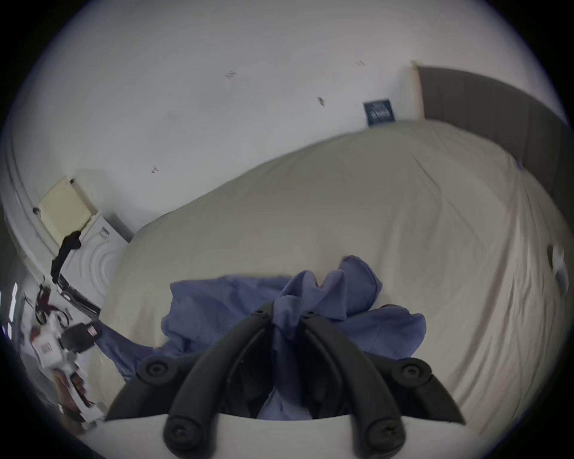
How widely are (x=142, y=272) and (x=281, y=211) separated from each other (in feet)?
2.050

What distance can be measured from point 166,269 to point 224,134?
0.658 meters

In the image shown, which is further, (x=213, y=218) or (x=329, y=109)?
(x=329, y=109)

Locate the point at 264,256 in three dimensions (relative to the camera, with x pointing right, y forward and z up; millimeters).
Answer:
(-48, 354, -56)

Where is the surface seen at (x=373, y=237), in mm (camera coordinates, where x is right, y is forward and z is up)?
(160, 287, -14)

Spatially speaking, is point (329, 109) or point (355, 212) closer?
point (355, 212)

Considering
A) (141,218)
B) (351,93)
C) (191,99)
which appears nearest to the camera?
(191,99)

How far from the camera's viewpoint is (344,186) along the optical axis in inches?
16.45

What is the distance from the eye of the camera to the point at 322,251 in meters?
0.311

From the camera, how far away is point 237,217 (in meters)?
0.502

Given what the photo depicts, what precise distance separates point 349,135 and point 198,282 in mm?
818

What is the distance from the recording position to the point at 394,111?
675 mm

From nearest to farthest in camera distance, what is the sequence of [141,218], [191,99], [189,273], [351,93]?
1. [189,273]
2. [191,99]
3. [351,93]
4. [141,218]

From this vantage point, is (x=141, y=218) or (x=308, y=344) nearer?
(x=308, y=344)

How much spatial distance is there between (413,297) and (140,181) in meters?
1.316

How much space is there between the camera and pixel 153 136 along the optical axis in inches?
24.81

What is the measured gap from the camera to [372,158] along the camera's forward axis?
467mm

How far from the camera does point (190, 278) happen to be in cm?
39.1

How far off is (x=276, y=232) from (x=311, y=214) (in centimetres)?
9.2

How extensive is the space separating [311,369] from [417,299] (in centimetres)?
21.9

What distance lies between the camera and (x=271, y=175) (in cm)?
62.5

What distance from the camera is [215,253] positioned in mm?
423

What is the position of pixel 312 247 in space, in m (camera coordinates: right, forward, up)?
(0.049, 0.326, -0.034)
